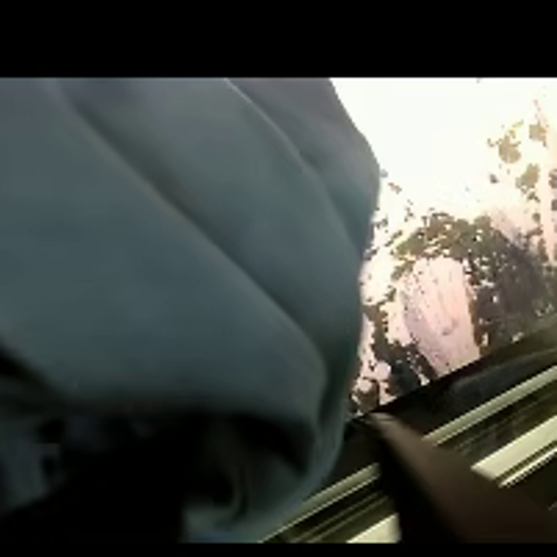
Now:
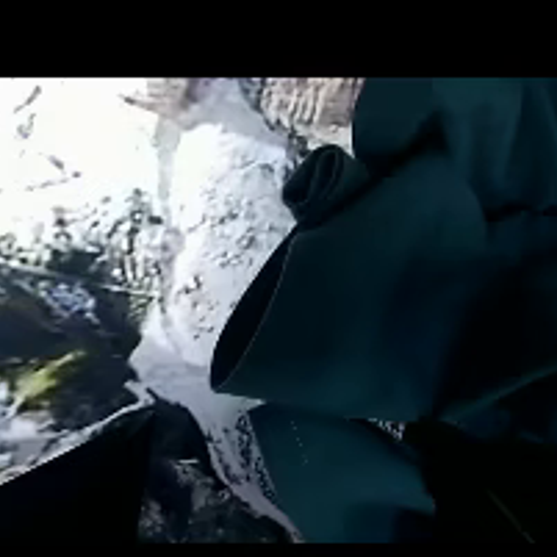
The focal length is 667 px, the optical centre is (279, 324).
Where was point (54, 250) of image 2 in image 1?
out of view
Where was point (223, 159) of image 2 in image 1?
out of view
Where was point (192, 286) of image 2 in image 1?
out of view
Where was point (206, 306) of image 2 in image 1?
out of view
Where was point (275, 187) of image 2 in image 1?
out of view
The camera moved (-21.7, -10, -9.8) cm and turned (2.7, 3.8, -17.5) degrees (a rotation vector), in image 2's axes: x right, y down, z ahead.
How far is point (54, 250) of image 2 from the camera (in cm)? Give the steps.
Same point in image 1: out of view, so can't triangulate
Depth ≈ 18.1 cm
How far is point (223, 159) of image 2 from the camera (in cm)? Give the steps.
Same point in image 1: out of view, so can't triangulate
Depth ≈ 19.9 cm
